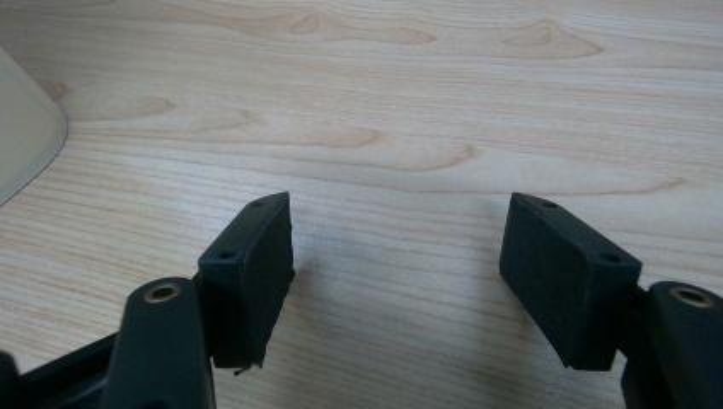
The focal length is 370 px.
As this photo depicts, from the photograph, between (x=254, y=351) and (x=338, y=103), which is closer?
(x=254, y=351)

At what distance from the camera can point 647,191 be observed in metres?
0.115

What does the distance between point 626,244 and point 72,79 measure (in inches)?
8.63

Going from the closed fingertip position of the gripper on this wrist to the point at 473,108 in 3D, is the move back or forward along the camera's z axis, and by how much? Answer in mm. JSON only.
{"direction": "forward", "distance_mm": 24}

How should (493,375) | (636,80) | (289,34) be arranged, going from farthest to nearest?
(289,34) → (636,80) → (493,375)

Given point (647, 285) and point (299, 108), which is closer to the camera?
point (647, 285)

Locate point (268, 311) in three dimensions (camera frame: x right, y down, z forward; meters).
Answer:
(-0.019, 0.022, 0.076)

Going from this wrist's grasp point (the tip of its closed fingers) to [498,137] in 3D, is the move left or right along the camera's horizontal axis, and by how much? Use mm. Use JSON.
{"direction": "right", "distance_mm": 39}

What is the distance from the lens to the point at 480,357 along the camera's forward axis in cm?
9.4

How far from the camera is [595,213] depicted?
0.368ft

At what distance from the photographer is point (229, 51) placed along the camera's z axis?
162 millimetres

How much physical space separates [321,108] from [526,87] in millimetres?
78

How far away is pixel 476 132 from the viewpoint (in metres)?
0.131

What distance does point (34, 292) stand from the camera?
11.1 cm

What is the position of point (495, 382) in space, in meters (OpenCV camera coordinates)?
(0.033, 0.044, 0.091)

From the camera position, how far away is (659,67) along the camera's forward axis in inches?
5.54

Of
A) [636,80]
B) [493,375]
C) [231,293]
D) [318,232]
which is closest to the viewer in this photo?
[231,293]

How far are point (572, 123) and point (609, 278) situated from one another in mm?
86

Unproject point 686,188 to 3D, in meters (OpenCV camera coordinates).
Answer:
(0.101, -0.005, 0.114)

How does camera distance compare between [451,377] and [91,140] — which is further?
[91,140]

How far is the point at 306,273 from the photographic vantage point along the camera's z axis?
0.357ft

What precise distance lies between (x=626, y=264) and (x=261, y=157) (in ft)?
0.358

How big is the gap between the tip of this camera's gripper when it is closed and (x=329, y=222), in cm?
1.9

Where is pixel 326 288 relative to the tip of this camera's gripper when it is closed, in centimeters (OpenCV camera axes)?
(-1.9, 1.8, -0.6)

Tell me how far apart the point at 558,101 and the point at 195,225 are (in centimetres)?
13.5

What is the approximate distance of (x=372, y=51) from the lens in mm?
156

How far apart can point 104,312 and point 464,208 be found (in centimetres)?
11.1
